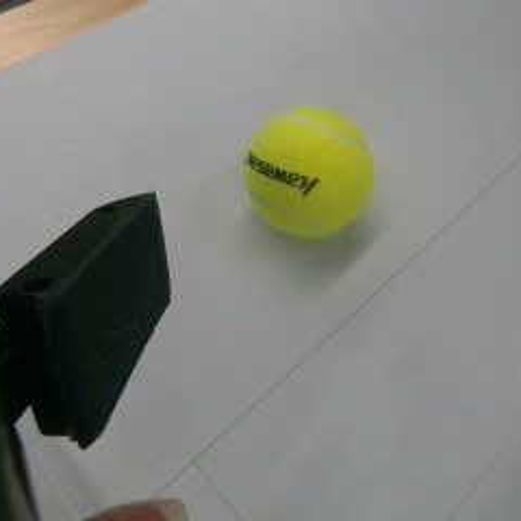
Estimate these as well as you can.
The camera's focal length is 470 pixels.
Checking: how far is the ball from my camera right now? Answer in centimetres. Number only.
21.4

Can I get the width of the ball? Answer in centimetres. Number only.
6.3

